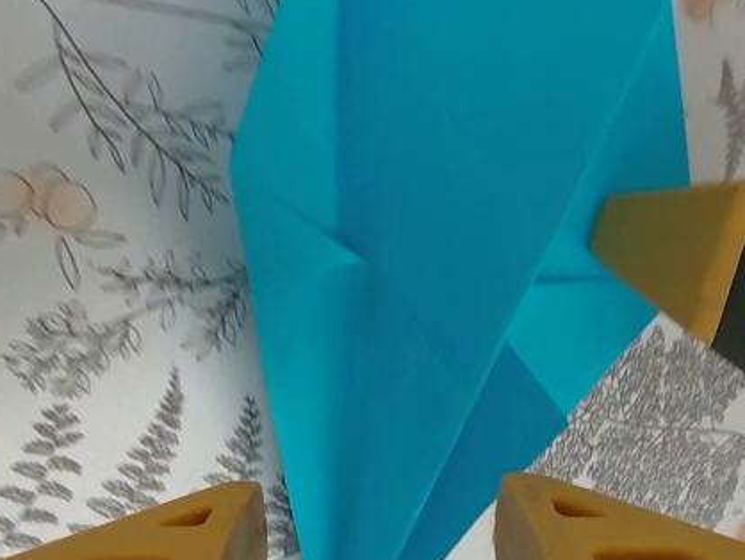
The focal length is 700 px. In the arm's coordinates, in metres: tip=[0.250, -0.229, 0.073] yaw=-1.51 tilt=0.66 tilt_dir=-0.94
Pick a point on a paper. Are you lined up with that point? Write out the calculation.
Paper: at (442, 81)
Where the gripper would land if it went straight down: (210, 390)
Gap right in the picture ≈ 0.036 m
Gap up in the picture ≈ 0.062 m
Picture right, in the arm's axes = (cos(yaw), sin(yaw)) = (cos(-1.51), sin(-1.51)) = (0.061, -0.998)
Picture up, in the arm's axes = (-sin(yaw), cos(yaw)) = (0.998, 0.061)
Move = gap right × picture right + gap up × picture up = 0.036 × (0.061, -0.998) + 0.062 × (0.998, 0.061) = (0.064, -0.032) m
New position = tip + move = (0.250, -0.229) + (0.064, -0.032) = (0.314, -0.261) m
Distance to move = √(0.064² + (-0.032)²) = 0.072 m
Lined up (within 0.02 m)? 0.072 ≥ 0.02, so no
